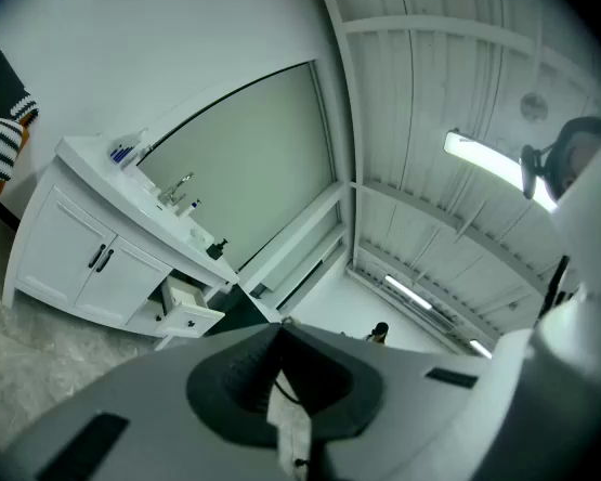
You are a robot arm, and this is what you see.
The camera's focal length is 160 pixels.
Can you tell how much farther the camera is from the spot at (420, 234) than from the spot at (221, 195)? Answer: 109 cm.
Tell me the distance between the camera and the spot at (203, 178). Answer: 108 cm.
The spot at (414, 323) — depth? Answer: 357 cm.
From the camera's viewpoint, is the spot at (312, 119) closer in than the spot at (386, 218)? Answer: Yes.
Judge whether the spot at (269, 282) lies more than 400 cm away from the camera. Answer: No.
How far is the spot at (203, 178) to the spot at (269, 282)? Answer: 187 cm.
